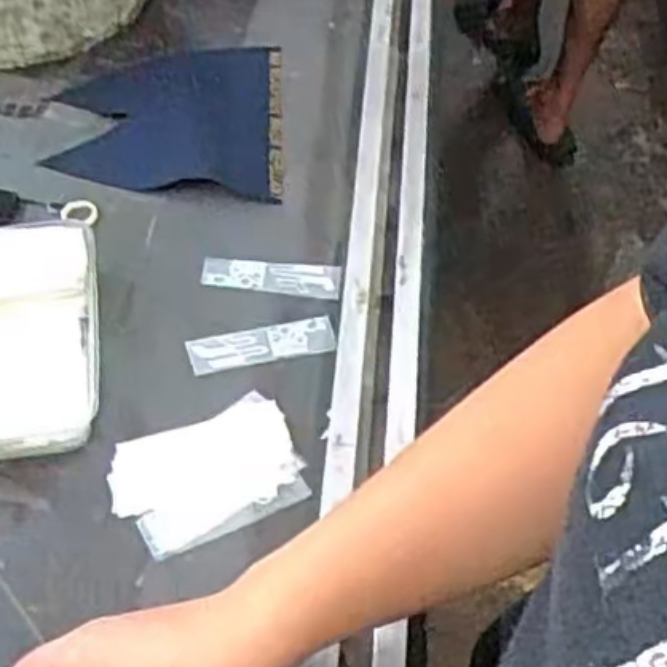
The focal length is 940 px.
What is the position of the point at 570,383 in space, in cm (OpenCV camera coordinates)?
(9.1, 1.9, 35.8)

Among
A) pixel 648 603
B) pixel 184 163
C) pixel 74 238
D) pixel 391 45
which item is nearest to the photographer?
pixel 648 603

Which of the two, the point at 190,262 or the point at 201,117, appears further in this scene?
the point at 201,117

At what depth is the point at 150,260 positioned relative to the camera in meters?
0.66

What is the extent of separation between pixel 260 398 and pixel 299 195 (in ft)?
0.64

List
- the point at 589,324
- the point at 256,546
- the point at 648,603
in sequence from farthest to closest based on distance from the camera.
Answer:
the point at 256,546 > the point at 589,324 > the point at 648,603

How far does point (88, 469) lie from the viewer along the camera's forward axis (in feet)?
1.80

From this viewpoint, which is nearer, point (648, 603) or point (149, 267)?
point (648, 603)

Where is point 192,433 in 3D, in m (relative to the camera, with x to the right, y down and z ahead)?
(-0.084, 0.060, 0.560)

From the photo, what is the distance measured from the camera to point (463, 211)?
192.1cm

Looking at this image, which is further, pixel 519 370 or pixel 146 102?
pixel 146 102

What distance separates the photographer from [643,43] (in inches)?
82.87

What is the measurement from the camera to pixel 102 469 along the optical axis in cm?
54.8

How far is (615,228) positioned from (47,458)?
1.59 meters

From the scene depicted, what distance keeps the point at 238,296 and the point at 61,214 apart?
147 mm

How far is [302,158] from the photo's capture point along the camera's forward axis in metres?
0.74

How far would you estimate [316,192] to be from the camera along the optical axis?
0.72m

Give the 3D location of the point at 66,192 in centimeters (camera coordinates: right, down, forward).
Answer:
(-19.6, -10.3, 69.3)

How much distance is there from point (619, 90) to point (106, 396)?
180.9 centimetres

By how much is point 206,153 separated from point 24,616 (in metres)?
0.37

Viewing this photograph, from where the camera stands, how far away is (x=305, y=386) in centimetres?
58.6

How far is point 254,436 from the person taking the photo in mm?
559

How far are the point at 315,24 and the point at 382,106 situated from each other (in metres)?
0.12
